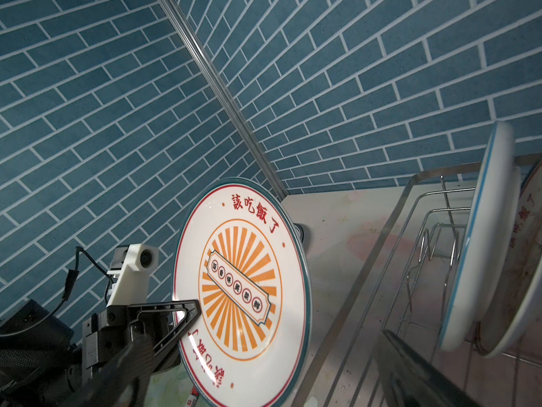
Operator: need distance the surface at (28, 279) to the surface at (301, 12)
Answer in cm.
Robot: Around 83.8 cm.
Operator: need distance the surface at (139, 307) to the surface at (75, 154)
Answer in cm.
Robot: Around 54.0 cm.
Operator: need distance the surface at (285, 102) to the surface at (101, 182)
Answer in cm.
Robot: Around 55.3 cm.
Operator: Is it the case that the surface at (101, 182) is closer to the camera than the surface at (139, 307)? Yes or no?
Robot: No.
Operator: nearer the camera? the surface at (75, 154) or the surface at (512, 160)
Robot: The surface at (512, 160).
Operator: How far away from the viewer does the surface at (285, 102) sit, in cm?
Robot: Around 67.1 cm.
Operator: Camera-to-surface at (301, 12) range, in cm?
Robot: Around 49.7 cm.
Operator: I need to know if the surface at (28, 279) is closer than 90 cm to the camera. Yes or no?
Robot: Yes.
